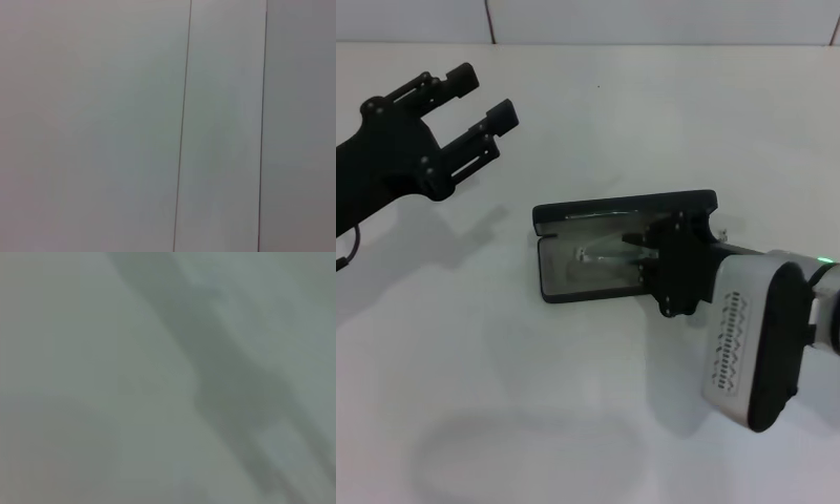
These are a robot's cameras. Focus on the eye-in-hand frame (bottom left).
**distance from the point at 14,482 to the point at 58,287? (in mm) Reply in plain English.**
Going straight from the point at 14,482 to the point at 58,287 covers 116 millimetres.

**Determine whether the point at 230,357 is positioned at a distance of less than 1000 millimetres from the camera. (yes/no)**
yes

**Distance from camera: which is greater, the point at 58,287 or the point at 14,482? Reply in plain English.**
In terms of distance to the camera, between the point at 58,287 and the point at 14,482 the larger belongs to the point at 58,287.

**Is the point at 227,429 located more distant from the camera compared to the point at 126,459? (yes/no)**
yes

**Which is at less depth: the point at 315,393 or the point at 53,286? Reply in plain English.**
When the point at 315,393 and the point at 53,286 are compared by distance to the camera, the closer is the point at 53,286.

